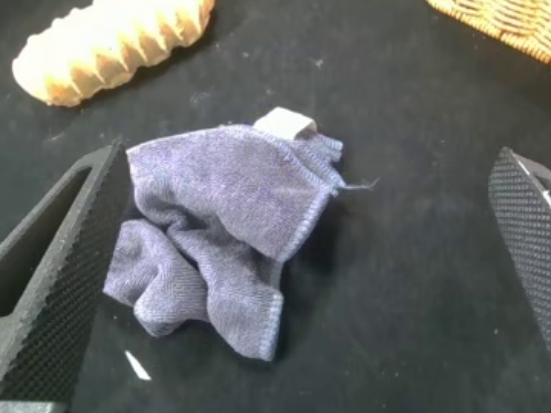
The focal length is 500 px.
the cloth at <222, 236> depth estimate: 24.9 cm
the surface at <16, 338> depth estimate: 7.8 cm
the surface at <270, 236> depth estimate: 23.5 cm
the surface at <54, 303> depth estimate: 8.8 cm
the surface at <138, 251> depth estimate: 24.9 cm
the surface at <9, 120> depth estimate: 36.1 cm
